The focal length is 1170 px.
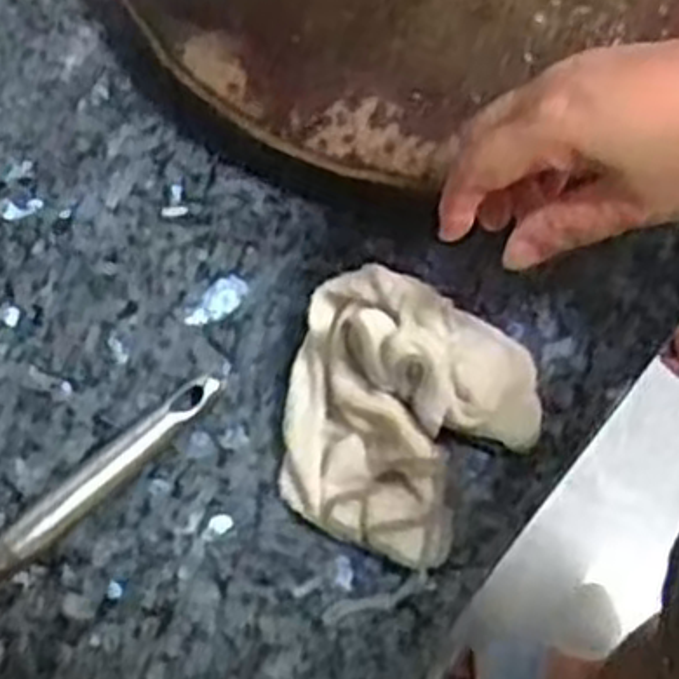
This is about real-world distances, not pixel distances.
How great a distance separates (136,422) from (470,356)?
0.528ft

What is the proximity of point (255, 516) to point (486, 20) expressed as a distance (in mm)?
265

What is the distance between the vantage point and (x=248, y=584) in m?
0.548

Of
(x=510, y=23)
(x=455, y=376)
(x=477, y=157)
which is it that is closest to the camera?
(x=477, y=157)

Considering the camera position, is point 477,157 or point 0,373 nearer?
point 477,157

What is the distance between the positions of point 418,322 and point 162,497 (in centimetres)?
14.8

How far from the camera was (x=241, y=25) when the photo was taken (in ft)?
1.902

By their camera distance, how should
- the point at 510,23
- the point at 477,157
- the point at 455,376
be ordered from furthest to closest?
the point at 510,23
the point at 455,376
the point at 477,157

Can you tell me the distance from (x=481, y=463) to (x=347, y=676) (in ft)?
0.370

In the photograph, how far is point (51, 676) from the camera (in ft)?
1.767

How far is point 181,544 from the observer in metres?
0.552

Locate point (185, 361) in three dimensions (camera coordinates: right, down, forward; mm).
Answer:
(-75, 10, 577)

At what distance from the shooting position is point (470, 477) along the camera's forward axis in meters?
0.561

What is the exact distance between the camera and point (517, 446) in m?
0.553

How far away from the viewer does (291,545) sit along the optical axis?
0.552 metres

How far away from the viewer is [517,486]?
0.555 m

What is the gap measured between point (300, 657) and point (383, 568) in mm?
54

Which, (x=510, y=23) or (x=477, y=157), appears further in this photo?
(x=510, y=23)

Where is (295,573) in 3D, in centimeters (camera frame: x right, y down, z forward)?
(-2.0, 10.6, 54.9)

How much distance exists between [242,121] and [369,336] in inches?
5.22

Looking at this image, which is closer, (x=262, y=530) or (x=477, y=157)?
(x=477, y=157)

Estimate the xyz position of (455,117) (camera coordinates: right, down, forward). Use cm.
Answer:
(5.6, -10.7, 55.7)

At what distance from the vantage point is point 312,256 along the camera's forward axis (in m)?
0.594
